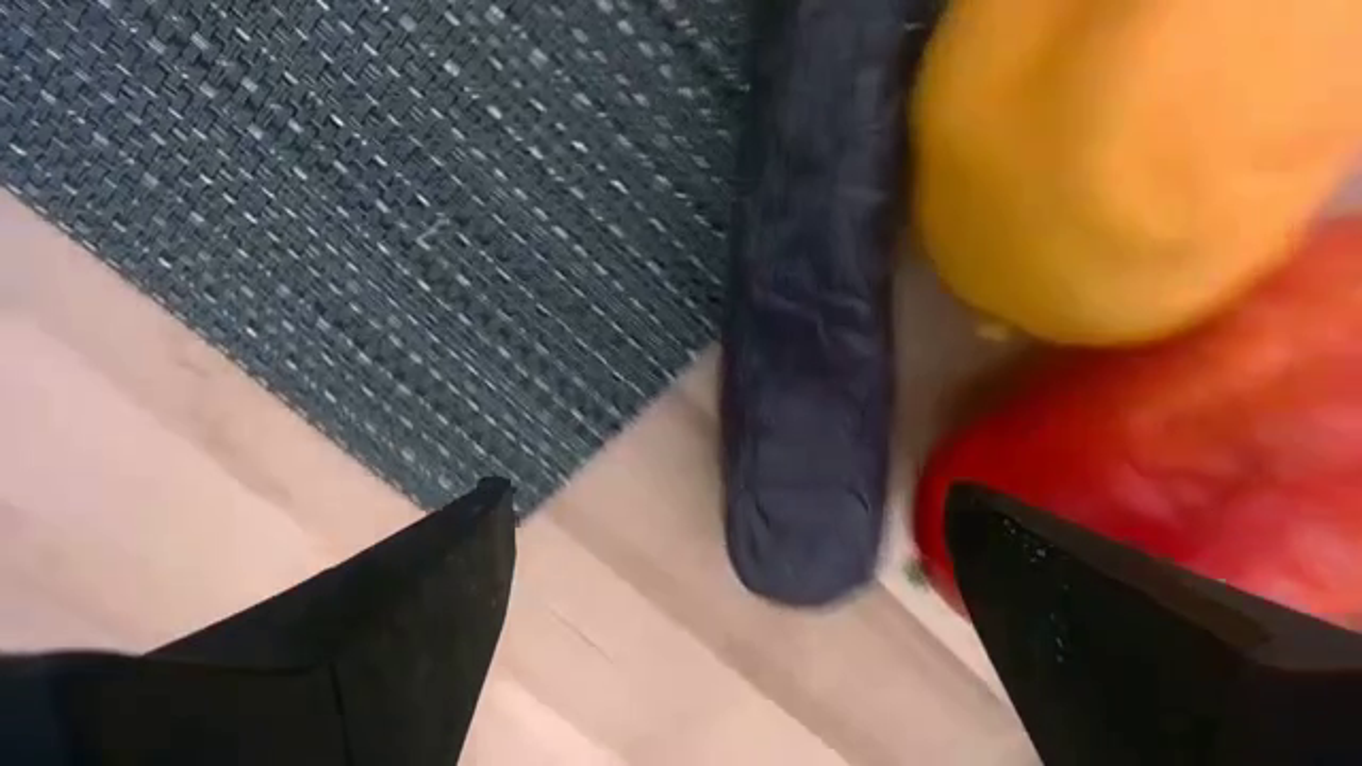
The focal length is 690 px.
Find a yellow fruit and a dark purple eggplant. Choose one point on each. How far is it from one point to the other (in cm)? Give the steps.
Yellow fruit: at (1137, 126), depth ≈ 8.4 cm
Dark purple eggplant: at (820, 205), depth ≈ 11.1 cm
Difference in the image plane ≈ 3.4 cm
Depth difference = 11.1 - 8.4 = 2.7 cm
Distance = √(difference in the image plane² + depth difference²) = √(3.4² + 2.7²) = 4.3 cm
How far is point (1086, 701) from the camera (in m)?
0.08
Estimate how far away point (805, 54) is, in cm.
10.7
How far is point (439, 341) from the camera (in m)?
0.15
